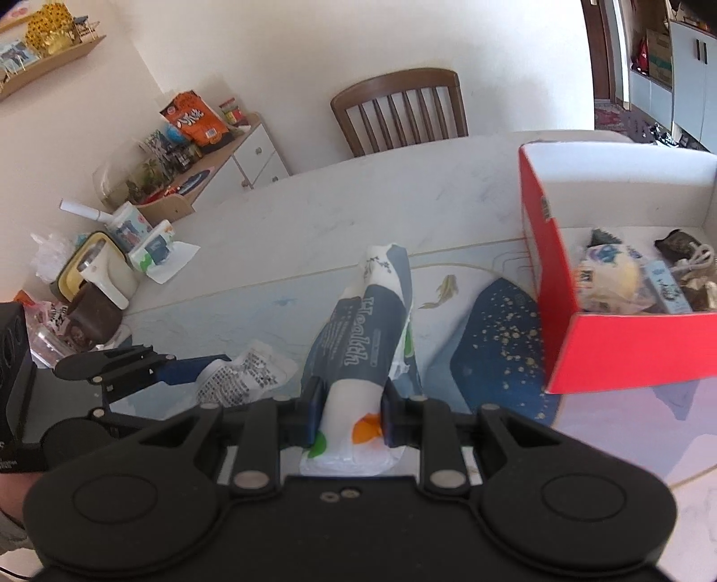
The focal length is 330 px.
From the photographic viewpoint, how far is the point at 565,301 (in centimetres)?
17.1

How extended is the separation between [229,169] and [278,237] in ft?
1.869

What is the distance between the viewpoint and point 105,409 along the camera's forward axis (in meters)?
0.145

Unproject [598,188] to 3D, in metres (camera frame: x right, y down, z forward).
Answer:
(0.264, -0.126, 0.269)

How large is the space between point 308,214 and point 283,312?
20.4 centimetres

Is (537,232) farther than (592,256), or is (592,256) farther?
(537,232)

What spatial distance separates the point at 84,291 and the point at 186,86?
99.1 centimetres

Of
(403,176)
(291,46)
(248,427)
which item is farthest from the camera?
(291,46)

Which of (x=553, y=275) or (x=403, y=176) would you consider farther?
(x=403, y=176)

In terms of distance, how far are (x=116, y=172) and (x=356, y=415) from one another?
1.082 meters

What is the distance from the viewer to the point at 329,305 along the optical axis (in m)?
0.377

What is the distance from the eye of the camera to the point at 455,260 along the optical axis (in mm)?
354

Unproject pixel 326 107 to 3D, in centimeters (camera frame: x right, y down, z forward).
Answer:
(-9.7, -73.6, 107.6)

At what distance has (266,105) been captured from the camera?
107.6 centimetres

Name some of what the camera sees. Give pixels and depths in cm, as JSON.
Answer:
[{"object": "red box", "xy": [556, 298], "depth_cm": 19.8}, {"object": "blue-and-white packet", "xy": [358, 331], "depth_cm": 12.8}]

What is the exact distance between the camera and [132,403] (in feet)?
1.287

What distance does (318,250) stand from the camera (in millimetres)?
450

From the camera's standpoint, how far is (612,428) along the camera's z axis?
0.187 meters
